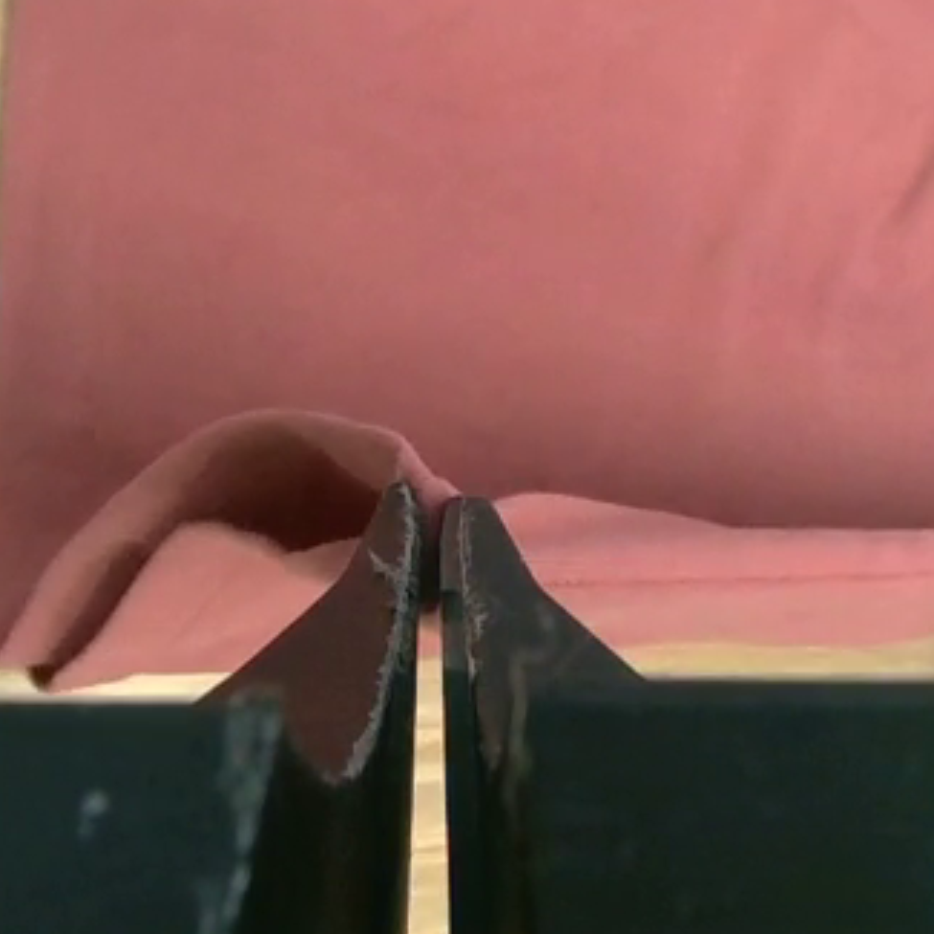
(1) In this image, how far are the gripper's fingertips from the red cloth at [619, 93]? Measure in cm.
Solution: 24.0 cm
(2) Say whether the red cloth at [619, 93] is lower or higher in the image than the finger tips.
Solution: higher
